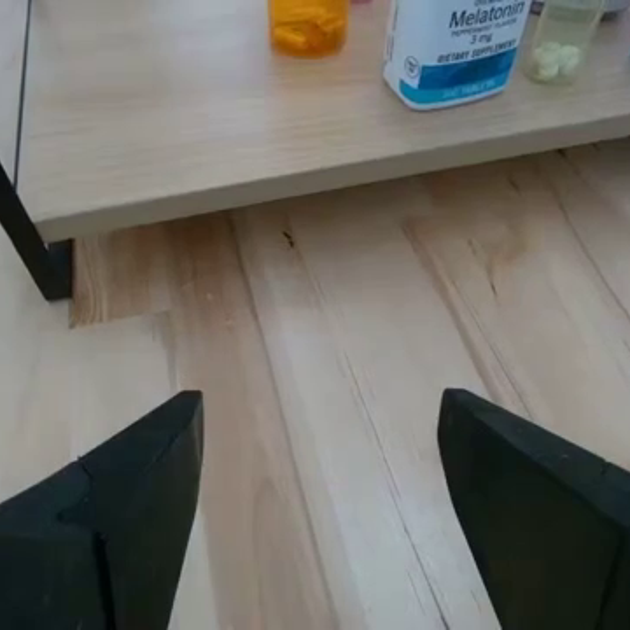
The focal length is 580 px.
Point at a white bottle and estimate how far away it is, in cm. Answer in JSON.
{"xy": [452, 41], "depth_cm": 21.8}
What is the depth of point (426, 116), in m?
0.247
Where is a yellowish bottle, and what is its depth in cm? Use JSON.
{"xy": [321, 42], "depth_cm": 27.5}
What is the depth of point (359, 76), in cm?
26.8
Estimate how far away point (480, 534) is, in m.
0.089
